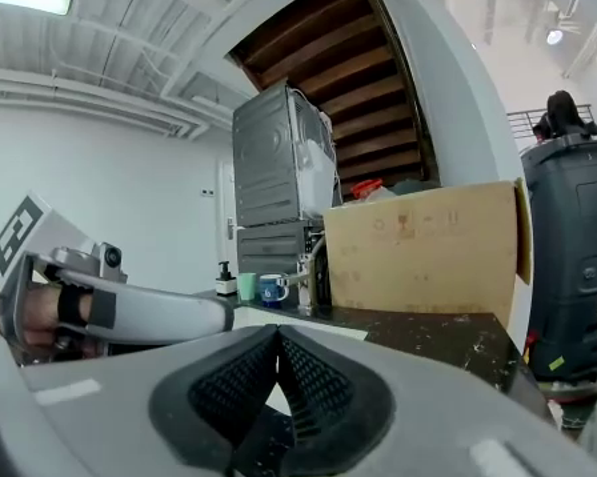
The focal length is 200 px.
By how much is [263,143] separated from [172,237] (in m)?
1.807

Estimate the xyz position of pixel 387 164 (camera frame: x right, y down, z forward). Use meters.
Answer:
(1.021, -0.829, 2.125)

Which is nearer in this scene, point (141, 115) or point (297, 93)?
point (297, 93)

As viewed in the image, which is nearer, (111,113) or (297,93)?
(297,93)

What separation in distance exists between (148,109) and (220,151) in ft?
4.074

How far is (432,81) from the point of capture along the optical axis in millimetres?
973

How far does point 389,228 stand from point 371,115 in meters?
1.743

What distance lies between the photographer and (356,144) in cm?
205.5

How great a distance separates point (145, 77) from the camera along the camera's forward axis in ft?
4.550

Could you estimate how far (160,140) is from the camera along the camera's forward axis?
2020mm

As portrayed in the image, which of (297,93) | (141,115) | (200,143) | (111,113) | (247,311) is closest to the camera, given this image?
(247,311)

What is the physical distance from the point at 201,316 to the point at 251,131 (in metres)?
1.250

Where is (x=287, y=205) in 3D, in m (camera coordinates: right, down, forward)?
(-0.056, -0.164, 0.998)

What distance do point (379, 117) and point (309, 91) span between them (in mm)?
702

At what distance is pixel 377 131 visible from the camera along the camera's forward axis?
1879 mm

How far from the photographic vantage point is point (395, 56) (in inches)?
45.15

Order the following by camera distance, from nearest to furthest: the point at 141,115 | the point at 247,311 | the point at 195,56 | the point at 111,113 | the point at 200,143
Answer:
1. the point at 247,311
2. the point at 195,56
3. the point at 111,113
4. the point at 141,115
5. the point at 200,143

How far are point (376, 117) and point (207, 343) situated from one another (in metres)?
2.157

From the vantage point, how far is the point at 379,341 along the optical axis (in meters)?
0.368

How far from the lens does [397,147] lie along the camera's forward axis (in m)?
1.884

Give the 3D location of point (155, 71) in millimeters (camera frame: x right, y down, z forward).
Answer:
(-1407, -1664, 1330)

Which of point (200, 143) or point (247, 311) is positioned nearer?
point (247, 311)

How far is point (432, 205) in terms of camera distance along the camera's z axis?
1.424ft
